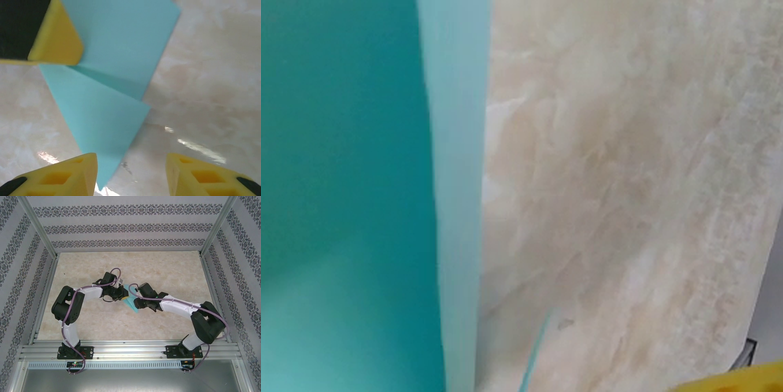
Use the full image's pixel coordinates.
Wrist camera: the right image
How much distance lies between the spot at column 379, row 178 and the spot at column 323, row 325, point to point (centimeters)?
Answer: Roughly 3.5 centimeters.
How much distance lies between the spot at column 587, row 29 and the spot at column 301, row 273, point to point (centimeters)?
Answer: Roughly 11.9 centimeters.
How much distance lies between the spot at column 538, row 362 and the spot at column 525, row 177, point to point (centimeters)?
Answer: Roughly 8.2 centimeters.
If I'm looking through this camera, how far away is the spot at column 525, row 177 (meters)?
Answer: It's roughly 0.171 meters from the lens.
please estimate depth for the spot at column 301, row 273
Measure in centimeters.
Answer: Estimated at 10.8 centimeters.
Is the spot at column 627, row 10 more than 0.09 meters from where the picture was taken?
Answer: Yes.
